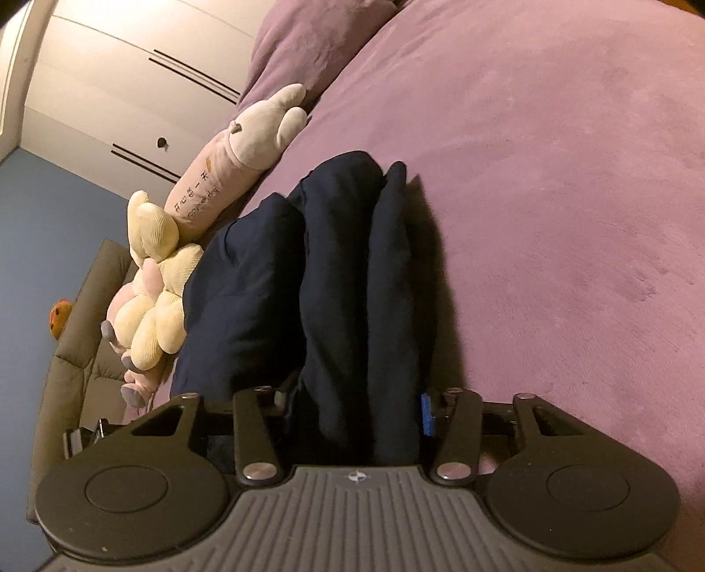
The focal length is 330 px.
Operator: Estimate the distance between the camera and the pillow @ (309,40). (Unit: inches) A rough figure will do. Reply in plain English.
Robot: The pillow @ (309,40) has a depth from the camera of 21 in.
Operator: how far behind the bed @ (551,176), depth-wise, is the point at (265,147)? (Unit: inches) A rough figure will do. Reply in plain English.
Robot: The distance from the camera to the point at (265,147) exceeds that to the bed @ (551,176) by 18 in.
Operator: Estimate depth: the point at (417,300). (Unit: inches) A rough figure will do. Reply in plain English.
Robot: By my estimate, the point at (417,300) is 6 in from the camera.
